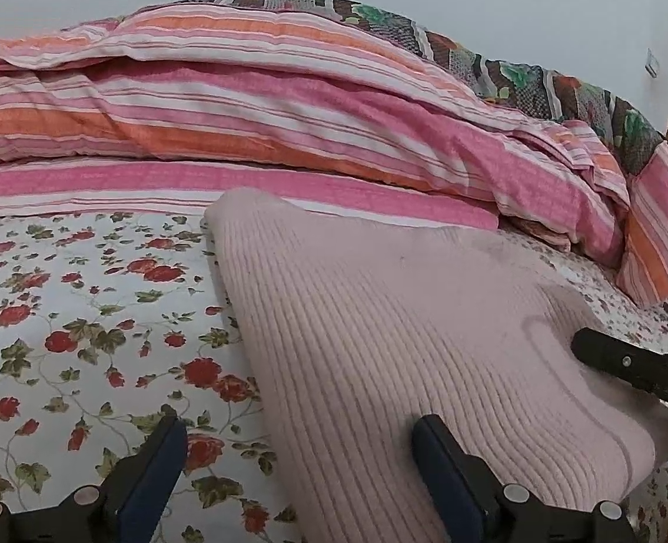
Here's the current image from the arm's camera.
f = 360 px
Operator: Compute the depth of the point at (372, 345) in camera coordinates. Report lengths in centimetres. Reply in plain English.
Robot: Looking through the camera, the point at (372, 345) is about 14.2 cm away.
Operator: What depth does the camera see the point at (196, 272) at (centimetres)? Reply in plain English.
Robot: The range from the camera to the point at (196, 272) is 23.1 cm.
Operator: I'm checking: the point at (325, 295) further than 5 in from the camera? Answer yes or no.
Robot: yes
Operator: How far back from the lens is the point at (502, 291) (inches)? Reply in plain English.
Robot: The estimated depth of the point at (502, 291) from the camera is 8.1 in.
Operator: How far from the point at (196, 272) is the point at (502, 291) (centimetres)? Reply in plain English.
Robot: Straight-line distance, the point at (502, 291) to the point at (196, 272): 19.7 cm.
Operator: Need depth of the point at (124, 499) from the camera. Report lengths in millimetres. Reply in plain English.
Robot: From the lens, the point at (124, 499) is about 58 mm away.
